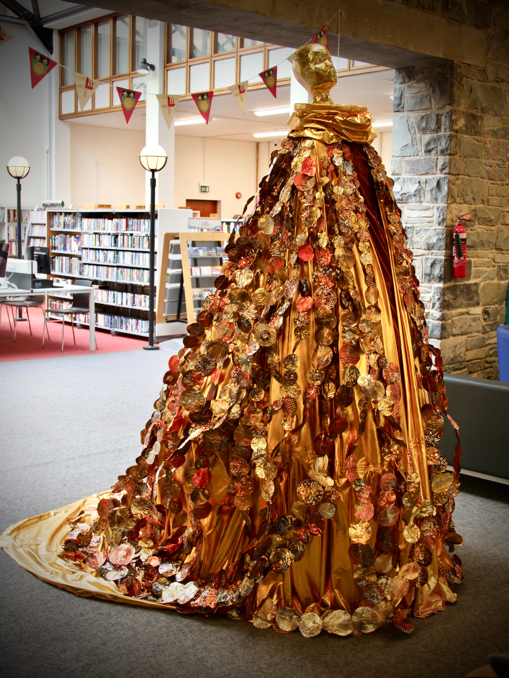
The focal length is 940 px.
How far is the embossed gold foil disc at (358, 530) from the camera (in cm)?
355.0
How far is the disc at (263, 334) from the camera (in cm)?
366.0
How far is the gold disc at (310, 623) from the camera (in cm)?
354.0
